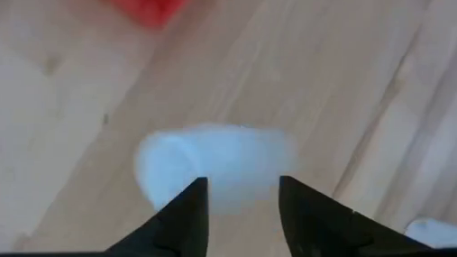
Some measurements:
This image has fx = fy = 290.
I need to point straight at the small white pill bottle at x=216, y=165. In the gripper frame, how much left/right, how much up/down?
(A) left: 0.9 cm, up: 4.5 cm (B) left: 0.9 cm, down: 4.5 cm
(B)
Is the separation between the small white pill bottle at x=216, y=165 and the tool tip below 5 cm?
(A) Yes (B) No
(B)
